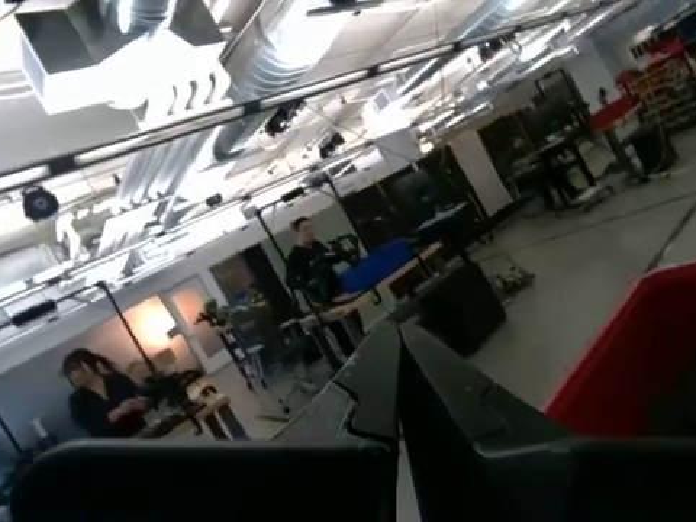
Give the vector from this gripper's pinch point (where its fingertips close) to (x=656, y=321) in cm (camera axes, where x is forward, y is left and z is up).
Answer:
(57.6, -44.9, -7.0)

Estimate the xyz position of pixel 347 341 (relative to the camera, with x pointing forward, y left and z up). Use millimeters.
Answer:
(4074, 4, -697)

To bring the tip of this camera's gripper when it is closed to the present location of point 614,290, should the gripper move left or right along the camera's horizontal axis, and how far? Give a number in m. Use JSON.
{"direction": "right", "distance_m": 1.997}

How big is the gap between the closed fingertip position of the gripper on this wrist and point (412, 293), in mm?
4221

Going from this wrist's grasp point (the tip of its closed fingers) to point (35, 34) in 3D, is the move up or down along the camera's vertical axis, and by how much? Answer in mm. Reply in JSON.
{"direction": "up", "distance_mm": 1084}

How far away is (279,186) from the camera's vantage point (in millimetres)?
4975

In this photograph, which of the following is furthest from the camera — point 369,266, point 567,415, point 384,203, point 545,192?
point 545,192

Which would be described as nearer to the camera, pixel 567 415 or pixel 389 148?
pixel 567 415

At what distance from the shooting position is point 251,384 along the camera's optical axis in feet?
17.031

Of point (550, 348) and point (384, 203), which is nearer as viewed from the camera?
point (550, 348)

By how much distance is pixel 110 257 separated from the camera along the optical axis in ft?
14.205

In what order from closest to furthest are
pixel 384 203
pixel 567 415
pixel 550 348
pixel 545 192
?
pixel 567 415, pixel 550 348, pixel 384 203, pixel 545 192

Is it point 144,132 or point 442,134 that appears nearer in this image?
point 144,132

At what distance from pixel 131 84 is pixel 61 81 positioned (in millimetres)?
407

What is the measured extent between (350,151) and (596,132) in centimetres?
309.0

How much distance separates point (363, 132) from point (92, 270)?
3.110 meters

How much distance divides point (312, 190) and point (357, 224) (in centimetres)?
62.0

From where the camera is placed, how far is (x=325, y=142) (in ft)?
17.381

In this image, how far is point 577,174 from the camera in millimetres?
5754

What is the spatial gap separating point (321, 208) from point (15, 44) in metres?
3.030

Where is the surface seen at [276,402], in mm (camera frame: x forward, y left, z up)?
(5223, 794, -1570)

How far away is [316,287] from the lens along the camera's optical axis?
425.2cm

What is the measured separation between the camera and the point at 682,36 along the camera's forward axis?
5565 millimetres

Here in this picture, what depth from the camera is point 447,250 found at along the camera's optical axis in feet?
15.132

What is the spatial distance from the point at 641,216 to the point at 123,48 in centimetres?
472.8

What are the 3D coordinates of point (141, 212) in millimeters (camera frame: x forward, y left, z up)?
(4426, 1924, 453)

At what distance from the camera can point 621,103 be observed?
18.517ft
